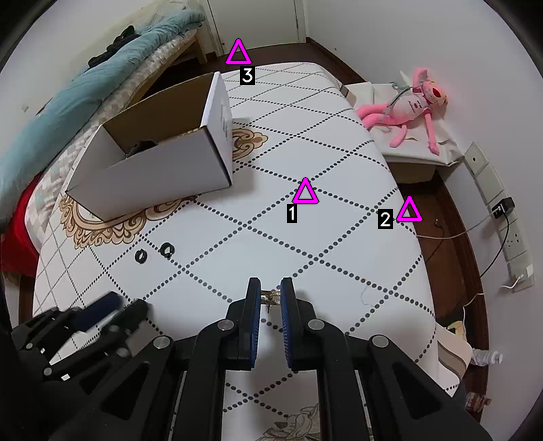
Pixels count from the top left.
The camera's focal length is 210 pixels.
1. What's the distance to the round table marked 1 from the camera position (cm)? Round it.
Roughly 18 cm from the viewpoint.
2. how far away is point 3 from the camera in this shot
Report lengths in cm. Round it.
Looks like 154 cm.
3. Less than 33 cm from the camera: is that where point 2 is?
No.
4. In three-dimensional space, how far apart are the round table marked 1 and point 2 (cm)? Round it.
63 cm
